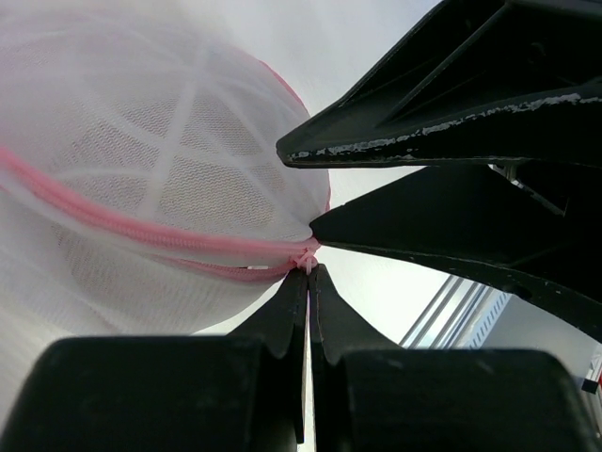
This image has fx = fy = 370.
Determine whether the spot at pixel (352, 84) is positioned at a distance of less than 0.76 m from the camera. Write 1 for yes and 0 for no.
1

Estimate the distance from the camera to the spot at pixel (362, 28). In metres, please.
About 0.357 m.

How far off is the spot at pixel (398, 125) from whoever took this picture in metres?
About 0.108 m.

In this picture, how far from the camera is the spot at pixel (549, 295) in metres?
About 0.118 m.

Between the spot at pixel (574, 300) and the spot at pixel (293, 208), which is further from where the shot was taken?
The spot at pixel (293, 208).

